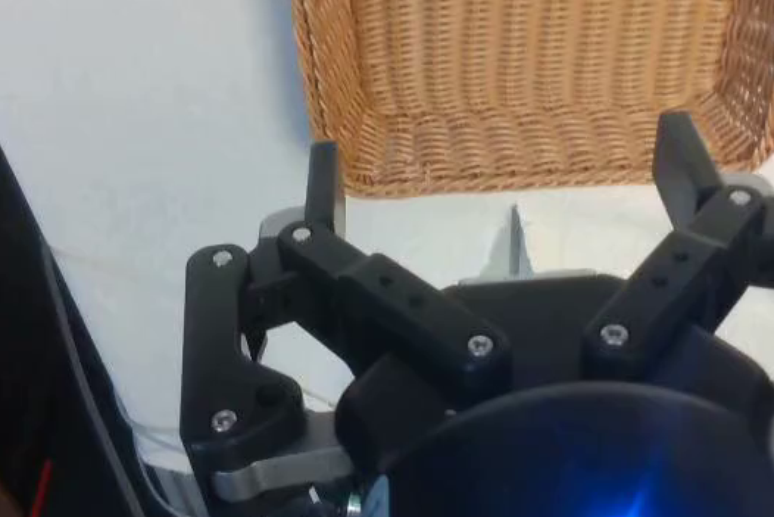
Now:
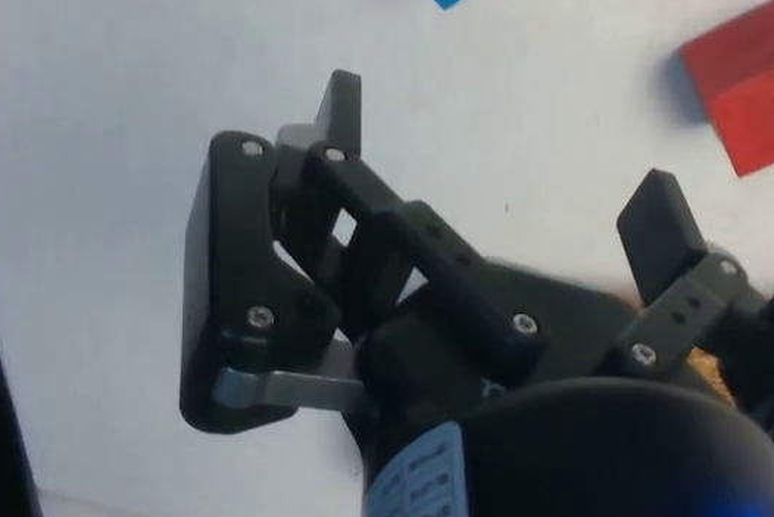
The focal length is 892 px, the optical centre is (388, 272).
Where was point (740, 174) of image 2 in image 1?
out of view
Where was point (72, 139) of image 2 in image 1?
out of view
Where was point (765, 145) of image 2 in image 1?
out of view
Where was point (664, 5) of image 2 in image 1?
out of view
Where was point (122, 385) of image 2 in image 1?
[75, 79]
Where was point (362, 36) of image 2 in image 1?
out of view
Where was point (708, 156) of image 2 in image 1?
out of view
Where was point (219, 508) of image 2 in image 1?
[201, 216]
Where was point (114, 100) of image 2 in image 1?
out of view
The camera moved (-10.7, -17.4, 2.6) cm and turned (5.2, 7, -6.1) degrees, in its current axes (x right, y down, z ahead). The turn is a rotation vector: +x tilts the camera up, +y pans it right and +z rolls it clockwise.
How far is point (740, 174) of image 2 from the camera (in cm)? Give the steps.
Match in image 1: out of view, so can't triangulate
Depth by eye ≈ 41.3 cm
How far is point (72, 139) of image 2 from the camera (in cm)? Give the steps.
Match in image 1: out of view, so can't triangulate
Depth by eye ≈ 45.4 cm
